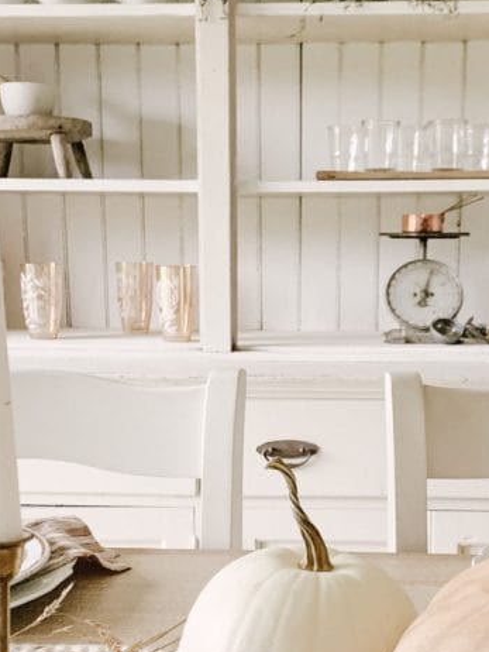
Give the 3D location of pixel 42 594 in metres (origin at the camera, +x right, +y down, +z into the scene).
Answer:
(-0.17, 0.22, 0.86)

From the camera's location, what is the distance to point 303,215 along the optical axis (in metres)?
2.35

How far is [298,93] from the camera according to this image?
7.71ft

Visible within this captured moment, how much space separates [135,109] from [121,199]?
0.20m

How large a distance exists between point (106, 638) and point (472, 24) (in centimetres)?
167

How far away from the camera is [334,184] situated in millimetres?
1999

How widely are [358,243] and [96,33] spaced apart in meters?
0.69

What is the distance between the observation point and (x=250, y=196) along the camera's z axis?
2.30m

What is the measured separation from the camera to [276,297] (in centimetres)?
237

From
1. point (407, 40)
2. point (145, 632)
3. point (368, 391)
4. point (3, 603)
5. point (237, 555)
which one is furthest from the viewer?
point (407, 40)

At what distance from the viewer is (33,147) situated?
242 centimetres

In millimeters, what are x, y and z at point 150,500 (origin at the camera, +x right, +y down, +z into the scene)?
(-178, 330, 1981)

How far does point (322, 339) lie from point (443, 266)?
0.29 meters

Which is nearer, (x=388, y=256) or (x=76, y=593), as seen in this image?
(x=76, y=593)

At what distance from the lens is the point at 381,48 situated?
232cm

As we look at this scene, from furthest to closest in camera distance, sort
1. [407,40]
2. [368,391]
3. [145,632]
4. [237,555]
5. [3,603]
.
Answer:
[407,40] > [368,391] > [237,555] > [145,632] > [3,603]

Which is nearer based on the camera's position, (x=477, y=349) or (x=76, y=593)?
(x=76, y=593)

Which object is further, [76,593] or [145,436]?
[145,436]

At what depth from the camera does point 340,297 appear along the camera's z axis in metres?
2.36

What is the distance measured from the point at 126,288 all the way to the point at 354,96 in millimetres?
645

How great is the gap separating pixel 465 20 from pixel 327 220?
515 mm

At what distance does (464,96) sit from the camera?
7.59ft

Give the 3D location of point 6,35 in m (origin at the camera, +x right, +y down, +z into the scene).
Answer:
(-0.49, -0.59, 2.28)
